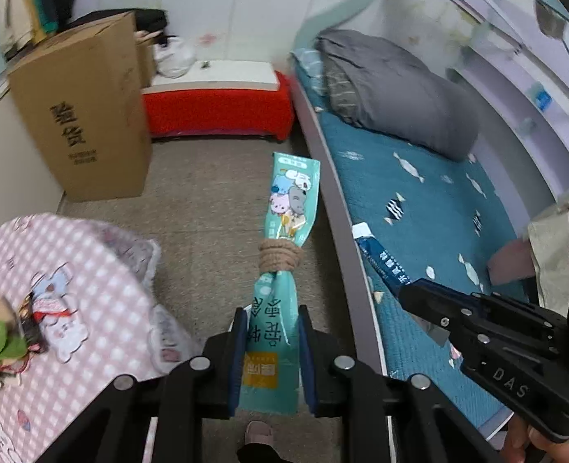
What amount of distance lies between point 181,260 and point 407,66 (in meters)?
1.464

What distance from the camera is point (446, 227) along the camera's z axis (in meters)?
0.852

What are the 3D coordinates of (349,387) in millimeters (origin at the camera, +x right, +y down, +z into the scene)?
(21, 47, 66)

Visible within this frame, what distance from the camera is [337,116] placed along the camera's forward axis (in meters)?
1.014

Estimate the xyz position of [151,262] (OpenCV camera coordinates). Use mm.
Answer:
(-313, 68, 536)

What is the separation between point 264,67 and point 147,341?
145.0 cm

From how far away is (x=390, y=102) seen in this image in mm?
889

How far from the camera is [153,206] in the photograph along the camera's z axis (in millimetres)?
1088

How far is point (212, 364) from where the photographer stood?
0.240ft

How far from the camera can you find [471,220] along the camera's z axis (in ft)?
3.068

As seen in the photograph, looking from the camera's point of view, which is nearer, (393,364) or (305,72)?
(393,364)

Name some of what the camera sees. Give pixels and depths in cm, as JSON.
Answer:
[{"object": "long teal packet", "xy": [282, 288], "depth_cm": 11.7}, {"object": "pink checked table", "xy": [74, 305], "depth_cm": 22.4}]

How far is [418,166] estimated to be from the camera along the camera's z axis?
1.004 metres

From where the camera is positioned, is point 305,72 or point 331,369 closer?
point 331,369

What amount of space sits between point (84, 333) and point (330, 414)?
300mm

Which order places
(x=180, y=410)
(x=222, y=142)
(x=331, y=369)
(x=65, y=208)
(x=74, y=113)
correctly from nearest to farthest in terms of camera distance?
(x=180, y=410) → (x=331, y=369) → (x=74, y=113) → (x=65, y=208) → (x=222, y=142)

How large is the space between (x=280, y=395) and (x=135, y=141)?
45.38 inches

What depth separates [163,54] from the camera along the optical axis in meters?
0.908
